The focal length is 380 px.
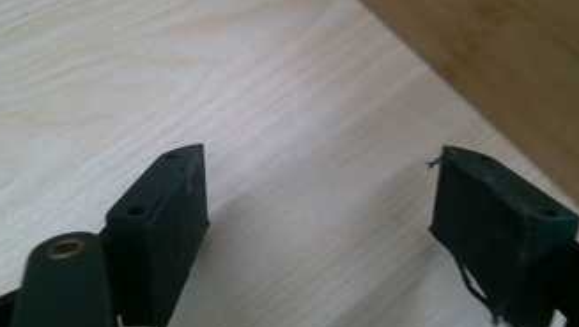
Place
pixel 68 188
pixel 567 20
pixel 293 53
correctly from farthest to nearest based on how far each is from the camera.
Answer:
1. pixel 293 53
2. pixel 68 188
3. pixel 567 20

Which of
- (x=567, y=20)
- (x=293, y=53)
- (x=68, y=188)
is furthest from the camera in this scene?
(x=293, y=53)

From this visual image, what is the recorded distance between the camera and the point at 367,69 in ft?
0.443

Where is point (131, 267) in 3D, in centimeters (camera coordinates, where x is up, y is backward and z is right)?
(-1.8, -6.5, -2.6)

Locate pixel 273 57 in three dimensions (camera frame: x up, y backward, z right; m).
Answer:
(0.038, -0.136, -0.006)

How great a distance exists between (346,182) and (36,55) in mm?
116

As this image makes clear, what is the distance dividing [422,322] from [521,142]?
65mm

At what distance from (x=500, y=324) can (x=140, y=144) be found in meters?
0.114

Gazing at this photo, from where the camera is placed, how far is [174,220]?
0.072 meters

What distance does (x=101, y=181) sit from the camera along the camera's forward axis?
113 millimetres

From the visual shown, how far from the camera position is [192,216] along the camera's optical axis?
0.269 ft

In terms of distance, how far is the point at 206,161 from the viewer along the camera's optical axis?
0.117 m

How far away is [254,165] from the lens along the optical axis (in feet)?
0.385

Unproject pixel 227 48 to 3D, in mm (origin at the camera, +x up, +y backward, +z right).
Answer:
(42, -137, -22)

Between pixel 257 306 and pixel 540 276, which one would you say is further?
pixel 257 306

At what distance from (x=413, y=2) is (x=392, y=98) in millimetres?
33

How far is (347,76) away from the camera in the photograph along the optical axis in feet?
0.438

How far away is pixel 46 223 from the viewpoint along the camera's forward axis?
107 mm

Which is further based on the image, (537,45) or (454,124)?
(454,124)

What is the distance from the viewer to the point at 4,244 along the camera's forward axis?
0.342ft

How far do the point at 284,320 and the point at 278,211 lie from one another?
0.096 feet

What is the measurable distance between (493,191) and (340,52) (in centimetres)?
8.2

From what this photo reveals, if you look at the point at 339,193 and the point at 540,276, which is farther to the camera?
the point at 339,193
